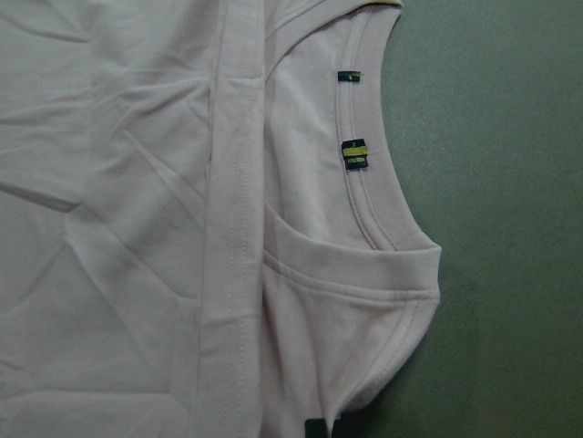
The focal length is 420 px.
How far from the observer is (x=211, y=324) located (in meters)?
0.188

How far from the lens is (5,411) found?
17.9 centimetres

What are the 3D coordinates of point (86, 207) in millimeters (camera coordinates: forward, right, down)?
(214, -105, -5)

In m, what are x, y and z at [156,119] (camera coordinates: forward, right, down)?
(0.231, -0.075, -0.054)

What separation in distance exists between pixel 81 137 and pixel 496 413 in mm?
240

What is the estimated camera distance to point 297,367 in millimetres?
179

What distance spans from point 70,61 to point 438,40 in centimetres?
21.8

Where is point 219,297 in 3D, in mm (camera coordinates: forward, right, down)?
(192, -34, 37)

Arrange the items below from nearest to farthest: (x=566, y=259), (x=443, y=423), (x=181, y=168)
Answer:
(x=443, y=423), (x=566, y=259), (x=181, y=168)

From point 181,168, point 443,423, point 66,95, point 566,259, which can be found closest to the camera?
point 443,423

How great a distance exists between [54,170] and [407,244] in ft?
0.610

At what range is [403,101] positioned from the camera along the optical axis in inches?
8.95

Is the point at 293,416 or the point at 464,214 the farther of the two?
the point at 464,214

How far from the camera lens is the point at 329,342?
0.181m

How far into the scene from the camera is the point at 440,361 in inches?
6.95

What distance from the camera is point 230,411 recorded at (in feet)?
0.570

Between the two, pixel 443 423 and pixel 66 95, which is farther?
pixel 66 95

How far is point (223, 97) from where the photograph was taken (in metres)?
0.233

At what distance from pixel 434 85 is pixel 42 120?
21.9 centimetres

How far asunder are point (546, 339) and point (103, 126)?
241mm

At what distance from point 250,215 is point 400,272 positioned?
0.075 m

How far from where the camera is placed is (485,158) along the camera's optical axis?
0.694 ft

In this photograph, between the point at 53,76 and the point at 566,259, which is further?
the point at 53,76
